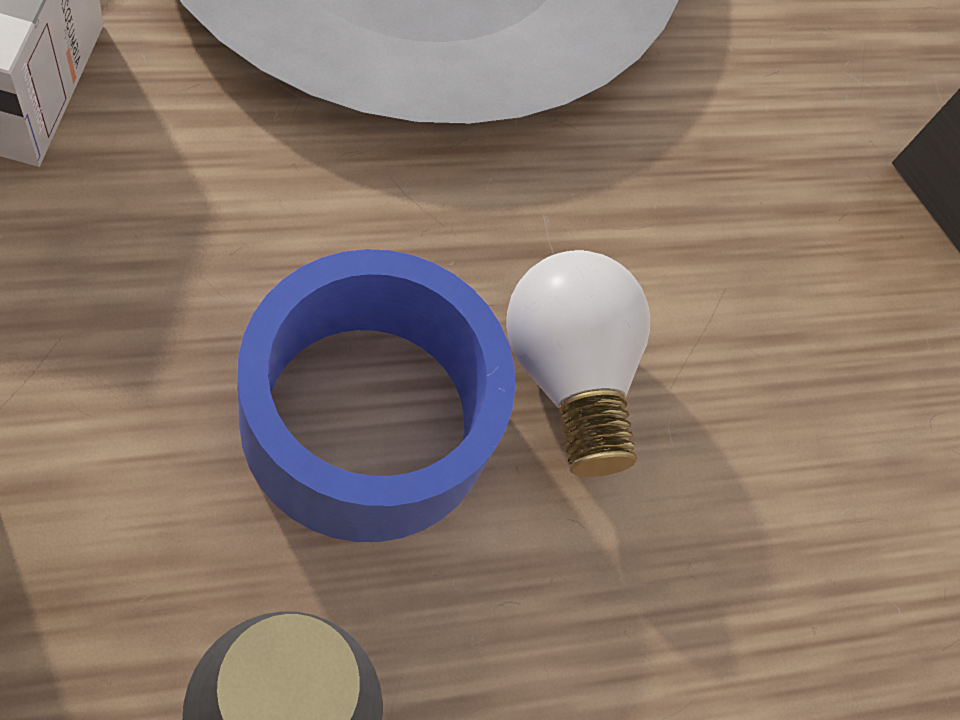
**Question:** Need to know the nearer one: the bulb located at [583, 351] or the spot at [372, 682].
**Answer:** The spot at [372, 682]

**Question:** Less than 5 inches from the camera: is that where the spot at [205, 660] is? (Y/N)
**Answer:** N

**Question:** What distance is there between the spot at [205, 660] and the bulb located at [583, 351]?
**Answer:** 7.3 inches

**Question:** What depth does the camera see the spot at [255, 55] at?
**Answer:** 18.5 inches

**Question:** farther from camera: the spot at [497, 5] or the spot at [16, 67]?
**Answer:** The spot at [497, 5]

